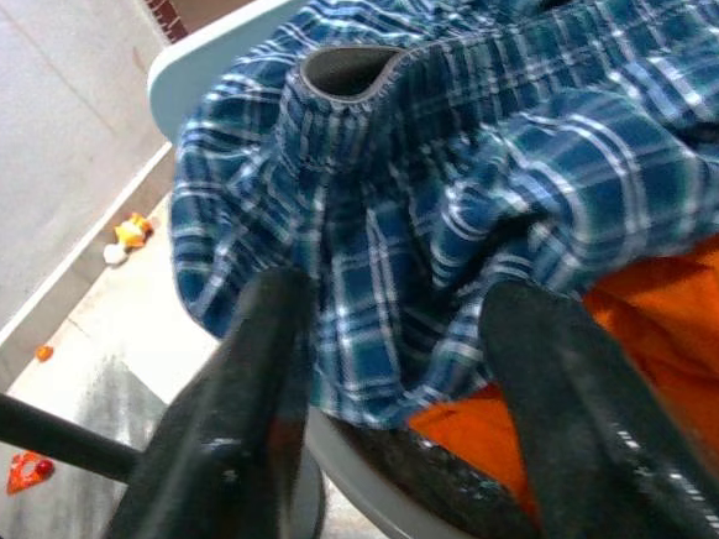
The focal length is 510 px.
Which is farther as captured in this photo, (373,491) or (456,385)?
(373,491)

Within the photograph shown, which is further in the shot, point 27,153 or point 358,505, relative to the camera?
point 27,153

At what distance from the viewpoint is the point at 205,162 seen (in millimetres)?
170

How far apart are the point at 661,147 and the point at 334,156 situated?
3.31 inches

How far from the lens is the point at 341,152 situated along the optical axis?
140 millimetres

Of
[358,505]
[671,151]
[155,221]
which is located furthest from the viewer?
[155,221]

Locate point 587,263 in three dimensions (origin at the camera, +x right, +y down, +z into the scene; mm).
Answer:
(59, -1, 128)

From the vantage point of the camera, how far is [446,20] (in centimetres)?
21.2

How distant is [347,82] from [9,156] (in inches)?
45.82

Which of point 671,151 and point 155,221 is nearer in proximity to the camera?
point 671,151

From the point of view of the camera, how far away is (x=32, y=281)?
44.59 inches

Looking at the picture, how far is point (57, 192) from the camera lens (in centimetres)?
113.7

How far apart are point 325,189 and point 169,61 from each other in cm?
27.3

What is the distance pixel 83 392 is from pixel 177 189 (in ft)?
3.542

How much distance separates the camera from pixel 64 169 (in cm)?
114.0

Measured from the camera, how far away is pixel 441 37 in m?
0.202

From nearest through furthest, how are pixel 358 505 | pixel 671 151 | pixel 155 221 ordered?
pixel 671 151
pixel 358 505
pixel 155 221

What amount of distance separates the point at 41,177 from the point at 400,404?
1.215 meters

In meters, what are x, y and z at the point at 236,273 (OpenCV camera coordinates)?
(-0.036, 0.001, 0.150)

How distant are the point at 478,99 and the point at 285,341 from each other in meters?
0.129

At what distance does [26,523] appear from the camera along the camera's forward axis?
0.927 m

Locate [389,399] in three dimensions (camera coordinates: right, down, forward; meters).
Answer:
(0.009, 0.038, 0.146)

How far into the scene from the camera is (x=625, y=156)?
0.396 feet
